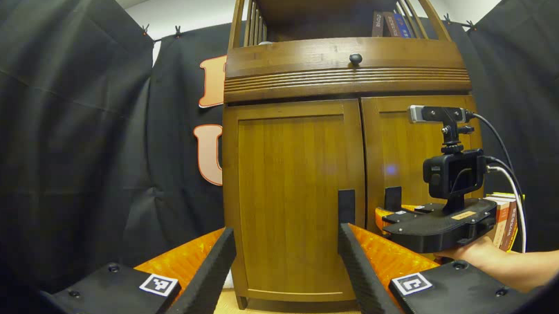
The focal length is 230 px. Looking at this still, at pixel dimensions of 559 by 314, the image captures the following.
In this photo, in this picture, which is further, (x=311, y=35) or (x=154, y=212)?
(x=154, y=212)

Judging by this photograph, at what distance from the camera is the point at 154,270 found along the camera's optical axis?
0.086 metres

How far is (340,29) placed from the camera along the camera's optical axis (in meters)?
0.808

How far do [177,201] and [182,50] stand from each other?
3.280ft

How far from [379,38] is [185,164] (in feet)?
3.438

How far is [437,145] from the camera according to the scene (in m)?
0.380

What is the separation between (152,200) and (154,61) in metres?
0.960

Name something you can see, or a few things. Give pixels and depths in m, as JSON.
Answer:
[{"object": "shoe cabinet", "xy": [346, 77], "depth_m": 0.416}]

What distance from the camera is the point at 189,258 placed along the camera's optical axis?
0.347ft

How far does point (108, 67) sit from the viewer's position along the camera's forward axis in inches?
29.09

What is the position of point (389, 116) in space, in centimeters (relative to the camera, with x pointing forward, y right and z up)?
(40.1, 22.2, 8.7)

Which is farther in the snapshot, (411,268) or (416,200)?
(416,200)

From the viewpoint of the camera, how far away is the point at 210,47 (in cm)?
105.6

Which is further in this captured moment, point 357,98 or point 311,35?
point 311,35

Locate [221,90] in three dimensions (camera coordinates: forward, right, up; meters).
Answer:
(1.001, -0.283, 0.357)

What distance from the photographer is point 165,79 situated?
3.573ft

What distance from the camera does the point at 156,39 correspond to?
3.885 feet

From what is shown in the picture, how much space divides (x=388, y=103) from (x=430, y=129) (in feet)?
0.375
